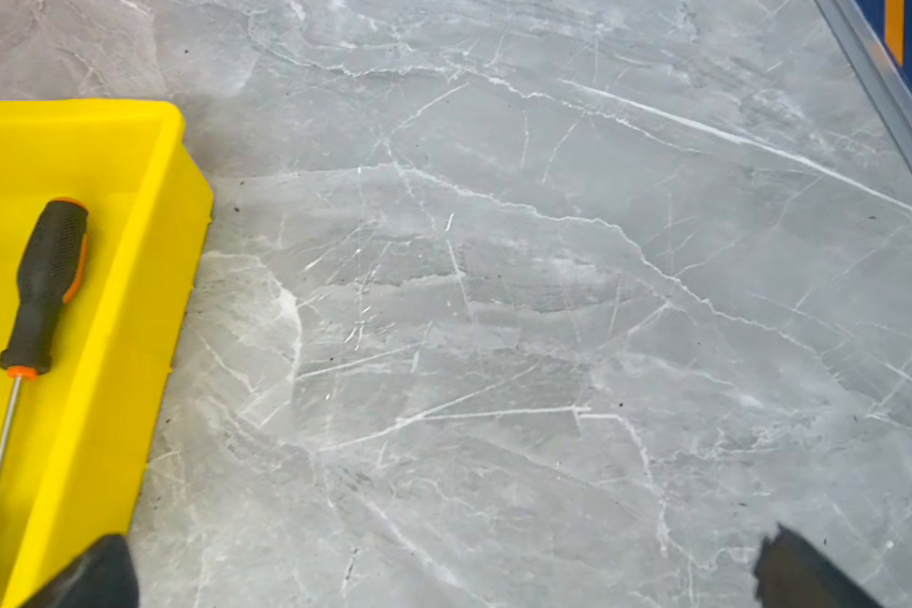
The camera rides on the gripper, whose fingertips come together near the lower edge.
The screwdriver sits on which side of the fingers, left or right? Left
